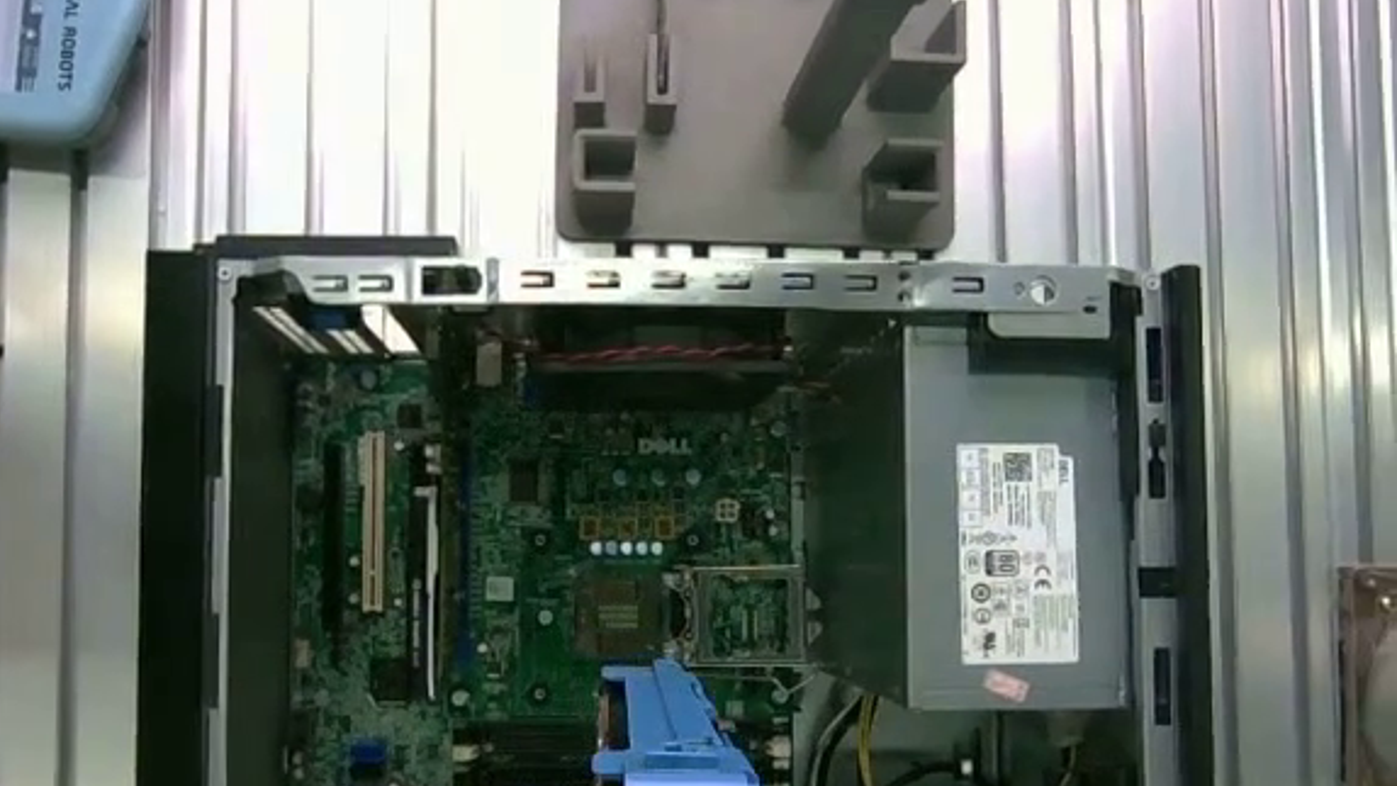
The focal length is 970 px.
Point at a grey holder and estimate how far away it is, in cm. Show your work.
Pixel: (724, 40)
Endpoints: (560, 79), (949, 85)
Span in the image = sqrt((949 - 560)**2 + (85 - 79)**2) = 389 px
True span ~ 19.7 cm
Depth = focal length * true span / span in the image = 970 * 19.7 / 389 = 49.1 cm
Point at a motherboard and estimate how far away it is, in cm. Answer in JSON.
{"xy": [497, 543], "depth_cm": 47.4}
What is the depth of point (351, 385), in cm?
47.4
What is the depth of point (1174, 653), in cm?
33.2
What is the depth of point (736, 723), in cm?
47.0
